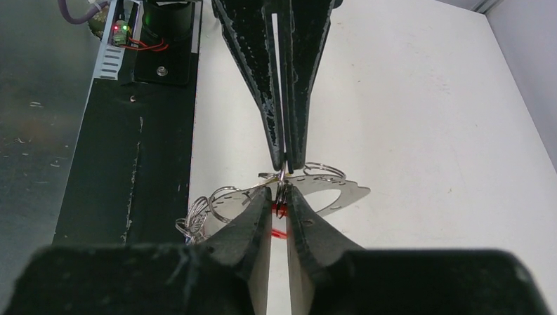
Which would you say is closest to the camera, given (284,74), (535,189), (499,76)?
(284,74)

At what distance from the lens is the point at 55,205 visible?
325 mm

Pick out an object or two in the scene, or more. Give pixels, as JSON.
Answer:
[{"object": "silvery crescent plate", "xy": [345, 192]}, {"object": "red key", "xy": [279, 211]}, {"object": "small split ring", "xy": [281, 186]}]

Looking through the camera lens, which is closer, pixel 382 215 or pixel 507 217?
pixel 382 215

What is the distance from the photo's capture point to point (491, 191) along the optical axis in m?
0.53

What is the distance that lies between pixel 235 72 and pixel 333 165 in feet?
0.68

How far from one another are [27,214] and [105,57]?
219 mm

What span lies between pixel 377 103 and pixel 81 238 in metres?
0.47

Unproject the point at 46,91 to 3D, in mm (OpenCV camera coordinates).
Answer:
(-284, -81, 370)

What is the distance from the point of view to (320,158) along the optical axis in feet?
1.47

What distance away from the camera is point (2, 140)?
0.34 m

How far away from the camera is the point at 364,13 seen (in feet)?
2.04

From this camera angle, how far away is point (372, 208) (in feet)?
1.44

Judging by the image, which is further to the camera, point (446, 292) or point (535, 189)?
point (535, 189)

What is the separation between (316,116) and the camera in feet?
1.57

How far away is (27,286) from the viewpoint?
31mm

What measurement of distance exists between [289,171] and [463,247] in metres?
0.44

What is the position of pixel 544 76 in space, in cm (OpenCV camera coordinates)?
(55.8, -17.1, 62.4)
